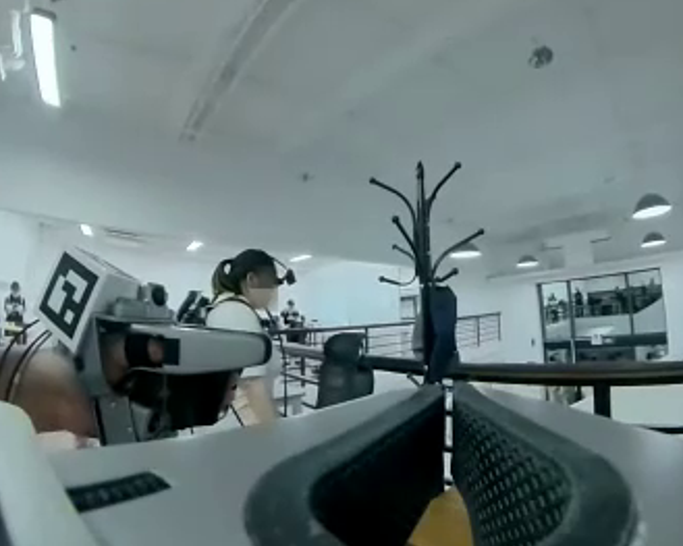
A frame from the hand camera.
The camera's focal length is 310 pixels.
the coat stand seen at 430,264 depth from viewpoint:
37 in
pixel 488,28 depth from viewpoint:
79 in
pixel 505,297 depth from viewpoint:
252 in
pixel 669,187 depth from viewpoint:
129 in
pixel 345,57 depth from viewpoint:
104 in
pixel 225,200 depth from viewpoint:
176 in
